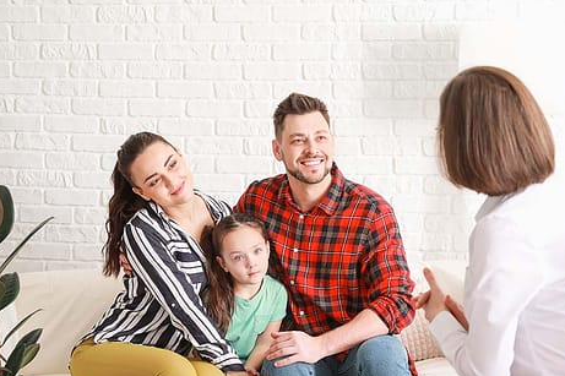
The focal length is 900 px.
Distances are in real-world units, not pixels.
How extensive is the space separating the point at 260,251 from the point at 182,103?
159cm

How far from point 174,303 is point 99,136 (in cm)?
173

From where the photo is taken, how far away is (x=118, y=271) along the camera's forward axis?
3023 millimetres

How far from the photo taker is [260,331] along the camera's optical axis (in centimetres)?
283

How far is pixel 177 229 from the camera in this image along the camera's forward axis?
2.83 meters

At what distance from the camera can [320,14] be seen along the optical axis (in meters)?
4.03

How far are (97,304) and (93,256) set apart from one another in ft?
3.19

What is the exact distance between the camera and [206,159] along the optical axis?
4163mm

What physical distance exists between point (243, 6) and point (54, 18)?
89cm

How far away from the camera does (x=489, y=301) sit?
65.4 inches

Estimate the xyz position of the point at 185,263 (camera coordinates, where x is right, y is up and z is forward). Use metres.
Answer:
(-0.30, -0.23, 2.80)

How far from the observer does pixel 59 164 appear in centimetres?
427

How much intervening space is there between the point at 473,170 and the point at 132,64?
2.73m

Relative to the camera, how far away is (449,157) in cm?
180

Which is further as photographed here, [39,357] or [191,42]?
[191,42]

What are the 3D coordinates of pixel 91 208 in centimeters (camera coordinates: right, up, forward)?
(-89, -10, 424)

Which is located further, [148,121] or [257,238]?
[148,121]

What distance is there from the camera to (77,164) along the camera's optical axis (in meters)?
4.26

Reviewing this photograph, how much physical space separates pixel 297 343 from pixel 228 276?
36cm

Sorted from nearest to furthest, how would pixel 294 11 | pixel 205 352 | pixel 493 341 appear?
pixel 493 341, pixel 205 352, pixel 294 11

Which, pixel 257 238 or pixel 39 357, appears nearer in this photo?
pixel 257 238

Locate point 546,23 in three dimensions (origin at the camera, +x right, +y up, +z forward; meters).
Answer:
(1.14, 0.71, 3.87)

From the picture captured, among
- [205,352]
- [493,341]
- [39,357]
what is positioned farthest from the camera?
[39,357]
